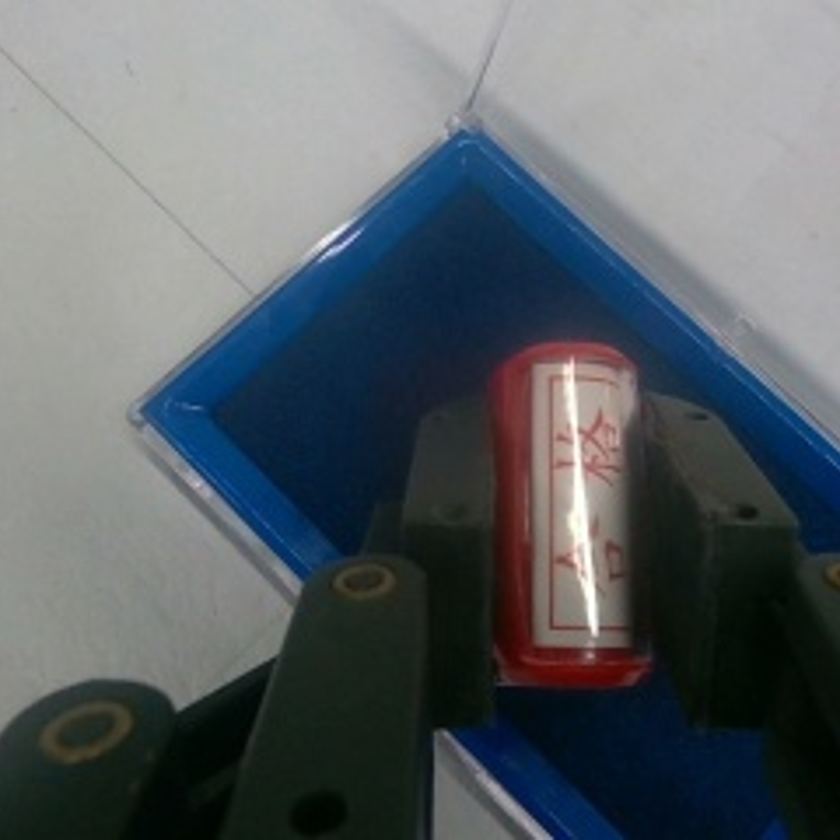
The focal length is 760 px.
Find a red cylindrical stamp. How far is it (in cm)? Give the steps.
Position in the image: (561, 393)
Opposite edges: (563, 344), (572, 683)
Size in the image = sqrt((572 - 563)^2 + (683 - 344)^2) = 339 px
Physical size ≈ 4.0 cm
Distance from the camera = focal length * physical size / size in the image = 760 * 4.0 / 339 = 9.0 cm
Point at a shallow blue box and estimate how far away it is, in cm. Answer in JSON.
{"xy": [467, 271], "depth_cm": 14.4}
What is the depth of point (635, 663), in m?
0.085
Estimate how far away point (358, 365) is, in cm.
13.7
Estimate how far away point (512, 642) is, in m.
0.085
